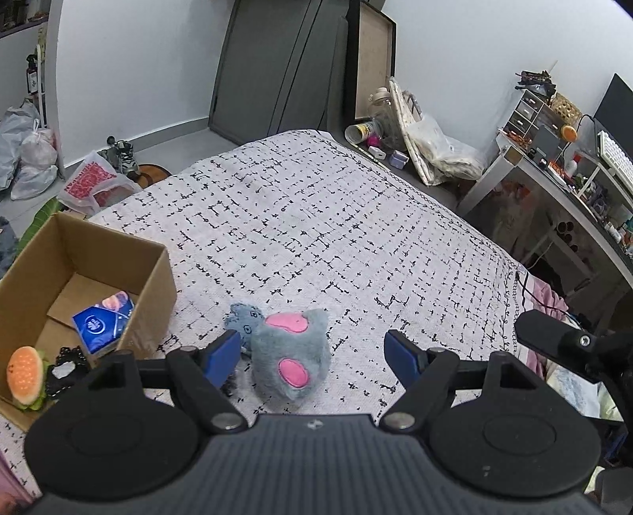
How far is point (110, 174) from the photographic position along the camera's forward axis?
89.3cm

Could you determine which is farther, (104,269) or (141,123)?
(141,123)

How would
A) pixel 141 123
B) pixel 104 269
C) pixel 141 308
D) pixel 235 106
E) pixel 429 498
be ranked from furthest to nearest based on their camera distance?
pixel 235 106 → pixel 141 123 → pixel 104 269 → pixel 141 308 → pixel 429 498

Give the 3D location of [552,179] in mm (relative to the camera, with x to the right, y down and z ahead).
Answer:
(563, -203, 503)

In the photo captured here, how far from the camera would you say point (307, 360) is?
0.23 m

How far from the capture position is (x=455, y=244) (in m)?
0.55

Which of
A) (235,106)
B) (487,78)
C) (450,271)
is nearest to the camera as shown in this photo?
(450,271)

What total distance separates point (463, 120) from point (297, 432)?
45.70 inches

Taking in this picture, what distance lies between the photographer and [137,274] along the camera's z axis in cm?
26.8

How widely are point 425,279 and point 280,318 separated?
289 mm

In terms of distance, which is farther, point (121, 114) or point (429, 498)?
point (121, 114)

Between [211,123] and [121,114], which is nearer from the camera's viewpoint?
[121,114]

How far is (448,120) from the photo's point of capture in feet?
3.05

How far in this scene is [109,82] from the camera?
2.757 feet

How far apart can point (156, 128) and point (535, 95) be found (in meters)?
1.66

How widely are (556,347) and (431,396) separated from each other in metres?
0.08

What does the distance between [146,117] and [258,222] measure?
4.013 ft

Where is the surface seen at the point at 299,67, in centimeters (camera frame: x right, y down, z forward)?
(-6.4, -89.5, 112.1)

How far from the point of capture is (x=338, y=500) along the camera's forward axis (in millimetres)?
38

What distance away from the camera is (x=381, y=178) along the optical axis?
650mm

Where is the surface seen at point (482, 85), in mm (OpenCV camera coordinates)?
(606, -647, 787)

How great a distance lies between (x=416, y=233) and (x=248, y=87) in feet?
4.15

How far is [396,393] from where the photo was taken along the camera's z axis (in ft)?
0.96
